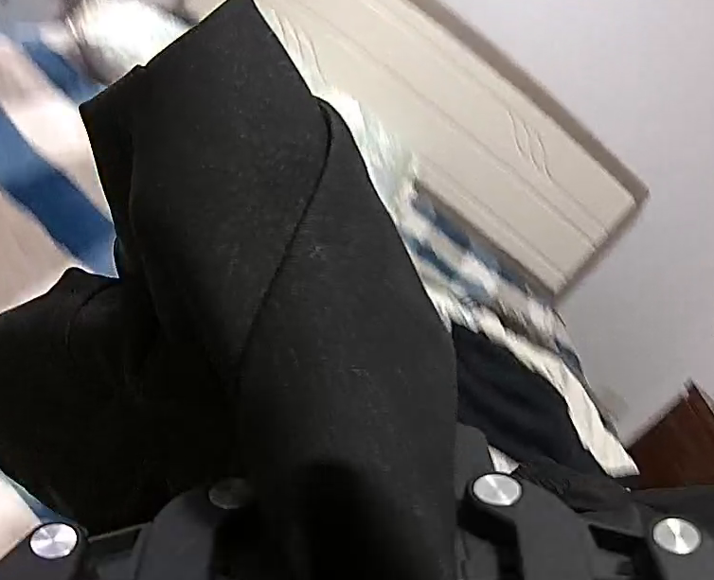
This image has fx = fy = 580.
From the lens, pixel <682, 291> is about 2.114 m away.
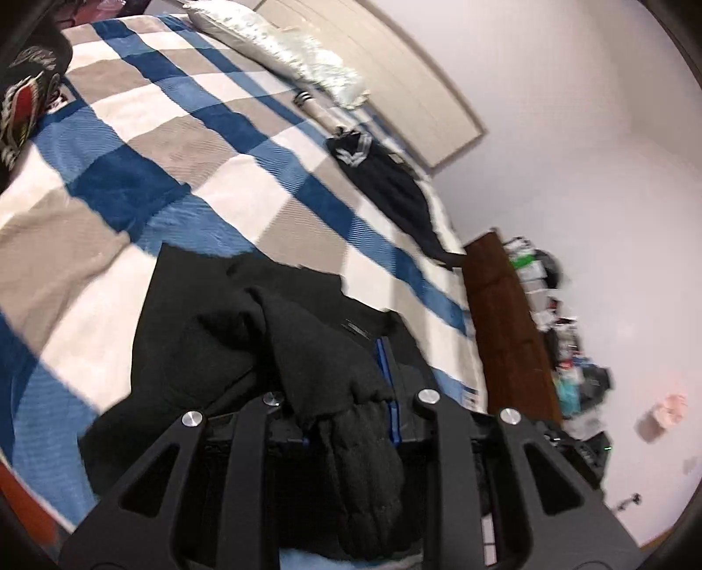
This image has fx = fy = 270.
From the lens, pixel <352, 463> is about 0.066 m away.
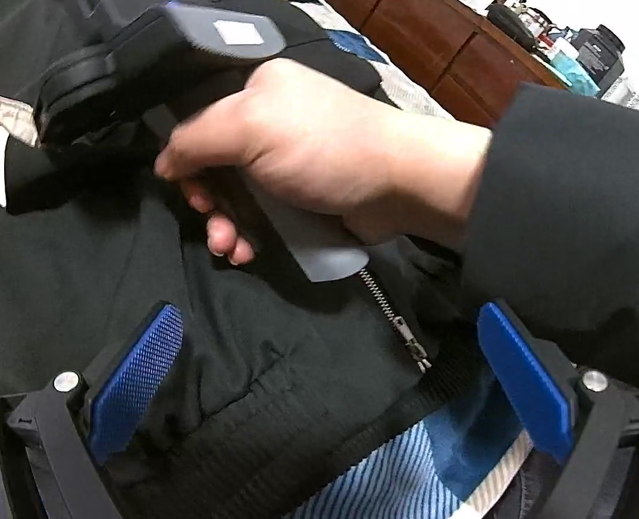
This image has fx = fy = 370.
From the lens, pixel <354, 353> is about 0.196 m away.
